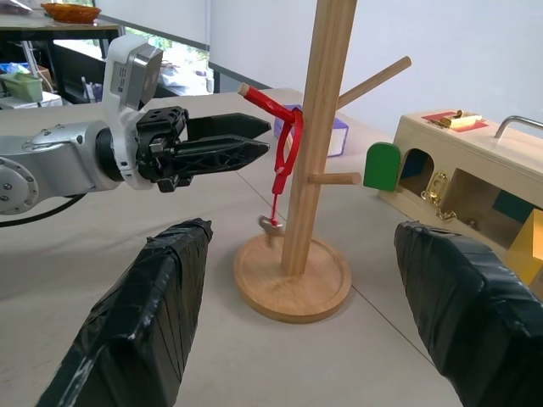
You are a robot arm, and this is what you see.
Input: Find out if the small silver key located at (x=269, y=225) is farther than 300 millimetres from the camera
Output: yes
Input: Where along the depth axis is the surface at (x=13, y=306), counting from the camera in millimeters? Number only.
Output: 296
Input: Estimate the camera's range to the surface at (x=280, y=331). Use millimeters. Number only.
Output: 304
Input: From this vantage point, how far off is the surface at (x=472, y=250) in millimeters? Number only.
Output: 72
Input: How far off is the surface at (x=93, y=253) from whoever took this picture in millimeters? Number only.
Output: 356
